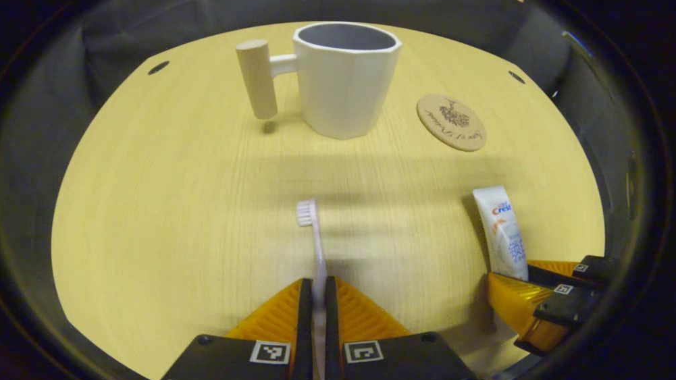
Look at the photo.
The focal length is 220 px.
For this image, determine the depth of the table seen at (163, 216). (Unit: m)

0.155

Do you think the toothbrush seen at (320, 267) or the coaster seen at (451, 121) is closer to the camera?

toothbrush

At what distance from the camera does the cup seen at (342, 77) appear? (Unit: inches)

5.3

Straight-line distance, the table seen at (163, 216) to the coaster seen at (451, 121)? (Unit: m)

0.333

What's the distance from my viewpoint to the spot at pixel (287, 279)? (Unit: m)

0.147

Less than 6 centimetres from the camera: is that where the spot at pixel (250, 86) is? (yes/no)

No.

